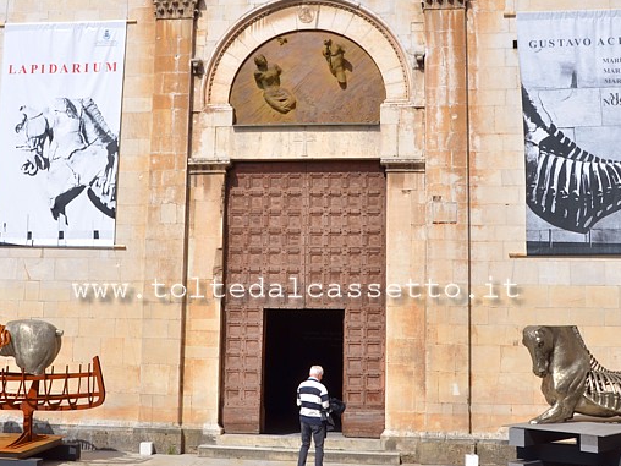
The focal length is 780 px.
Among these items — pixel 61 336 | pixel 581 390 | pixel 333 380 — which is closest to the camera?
pixel 581 390

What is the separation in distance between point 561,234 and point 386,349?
13.8 ft

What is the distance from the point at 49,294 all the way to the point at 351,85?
795 centimetres

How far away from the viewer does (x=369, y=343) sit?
16395 millimetres

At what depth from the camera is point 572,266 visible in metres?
15.8

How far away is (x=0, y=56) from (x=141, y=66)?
3.39 metres

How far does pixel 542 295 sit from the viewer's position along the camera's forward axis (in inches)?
620

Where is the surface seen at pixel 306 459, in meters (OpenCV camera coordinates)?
(-0.08, 3.95, 13.79)

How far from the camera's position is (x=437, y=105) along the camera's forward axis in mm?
16293

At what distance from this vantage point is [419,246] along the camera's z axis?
1609cm

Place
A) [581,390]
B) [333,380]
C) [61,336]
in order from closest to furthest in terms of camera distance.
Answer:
[581,390] → [61,336] → [333,380]

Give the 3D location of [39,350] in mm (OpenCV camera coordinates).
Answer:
(-4823, 2090, 13834)

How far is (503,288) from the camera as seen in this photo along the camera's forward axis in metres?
15.8

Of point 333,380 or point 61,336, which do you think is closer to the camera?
point 61,336

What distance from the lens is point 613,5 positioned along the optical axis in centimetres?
1634

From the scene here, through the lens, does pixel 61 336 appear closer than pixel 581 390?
No

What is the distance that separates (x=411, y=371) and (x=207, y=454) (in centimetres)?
440

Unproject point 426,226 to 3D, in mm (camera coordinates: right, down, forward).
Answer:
(2353, -128, 16048)

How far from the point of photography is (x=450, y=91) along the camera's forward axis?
16293 mm

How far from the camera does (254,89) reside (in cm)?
1702

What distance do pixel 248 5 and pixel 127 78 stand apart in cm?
315

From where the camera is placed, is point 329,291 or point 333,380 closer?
point 329,291

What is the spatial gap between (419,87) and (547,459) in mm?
7894
